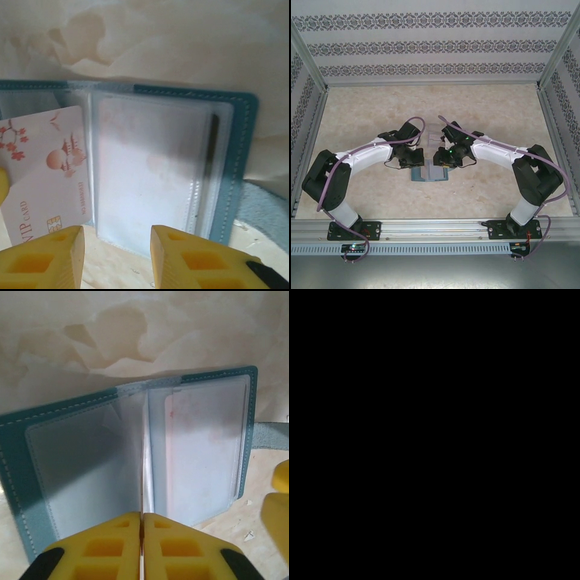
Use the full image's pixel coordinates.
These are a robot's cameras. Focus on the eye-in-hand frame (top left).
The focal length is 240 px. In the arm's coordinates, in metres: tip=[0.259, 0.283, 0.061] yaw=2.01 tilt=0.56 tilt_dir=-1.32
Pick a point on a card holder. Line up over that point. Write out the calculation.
Card holder: at (234, 162)
Going straight down, the gripper lands at: (158, 189)
Offset right in the picture ~ 0.033 m
Offset up in the picture ~ 0.020 m
Picture right, in the arm's axes = (cos(yaw), sin(yaw)) = (cos(2.01), sin(2.01)) = (-0.425, 0.905)
Picture up, in the arm's axes = (-sin(yaw), cos(yaw)) = (-0.905, -0.425)
Move = offset right * picture right + offset up * picture up = 0.033 * (-0.425, 0.905) + 0.020 * (-0.905, -0.425) = (-0.032, 0.021) m
New position = tip + move = (0.259, 0.283) + (-0.032, 0.021) = (0.227, 0.304) m
Length of the move = sqrt((-0.032)**2 + 0.021**2) = 0.038 m
Lined up already (within 0.02 m)? 0.038 >= 0.02, so no
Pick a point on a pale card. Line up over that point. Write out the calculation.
Pale card: at (41, 174)
Going straight down, the gripper lands at: (158, 189)
Offset right in the picture ~ -0.058 m
Offset up in the picture ~ 0.006 m
Picture right, in the arm's axes = (cos(yaw), sin(yaw)) = (cos(2.01), sin(2.01)) = (-0.425, 0.905)
Picture up, in the arm's axes = (-sin(yaw), cos(yaw)) = (-0.905, -0.425)
Move = offset right * picture right + offset up * picture up = -0.058 * (-0.425, 0.905) + 0.006 * (-0.905, -0.425) = (0.019, -0.055) m
New position = tip + move = (0.259, 0.283) + (0.019, -0.055) = (0.278, 0.228) m
Length of the move = sqrt(0.019**2 + (-0.055)**2) = 0.058 m
Lined up already (within 0.02 m)? 0.058 >= 0.02, so no
